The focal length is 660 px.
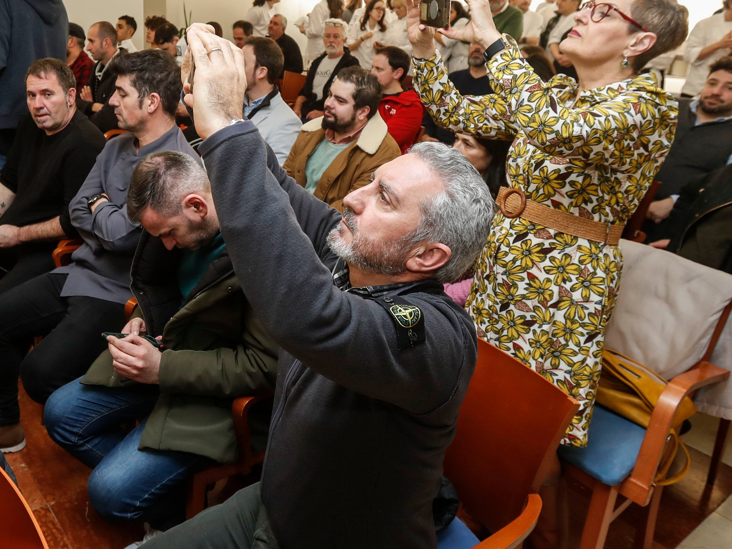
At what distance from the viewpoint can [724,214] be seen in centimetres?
257

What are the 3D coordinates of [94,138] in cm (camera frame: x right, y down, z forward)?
(-105, -53, 239)

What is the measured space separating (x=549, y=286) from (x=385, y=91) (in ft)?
5.46

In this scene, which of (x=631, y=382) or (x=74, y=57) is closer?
(x=631, y=382)

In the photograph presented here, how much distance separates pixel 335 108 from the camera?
104 inches

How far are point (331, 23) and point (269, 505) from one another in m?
4.94

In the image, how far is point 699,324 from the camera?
1.82m

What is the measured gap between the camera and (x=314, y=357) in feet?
2.65

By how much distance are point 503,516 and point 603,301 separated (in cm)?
56

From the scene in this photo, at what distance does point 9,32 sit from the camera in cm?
273

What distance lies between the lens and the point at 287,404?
1.13m

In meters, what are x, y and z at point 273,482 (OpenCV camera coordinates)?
(-0.17, 0.36, 1.16)

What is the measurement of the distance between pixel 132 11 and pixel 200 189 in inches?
209

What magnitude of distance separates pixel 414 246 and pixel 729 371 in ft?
4.05

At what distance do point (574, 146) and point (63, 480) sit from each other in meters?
1.70

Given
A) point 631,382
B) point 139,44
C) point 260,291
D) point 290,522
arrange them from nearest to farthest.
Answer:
point 260,291 < point 290,522 < point 631,382 < point 139,44

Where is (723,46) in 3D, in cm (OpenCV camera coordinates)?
(262, -176, 561)

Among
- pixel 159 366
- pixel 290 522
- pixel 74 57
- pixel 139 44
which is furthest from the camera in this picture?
pixel 139 44

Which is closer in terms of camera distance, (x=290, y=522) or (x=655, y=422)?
(x=290, y=522)

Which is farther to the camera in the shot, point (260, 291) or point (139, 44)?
point (139, 44)

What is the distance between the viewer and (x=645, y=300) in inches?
75.1

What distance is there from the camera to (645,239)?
307 centimetres

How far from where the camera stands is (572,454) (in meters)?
1.73
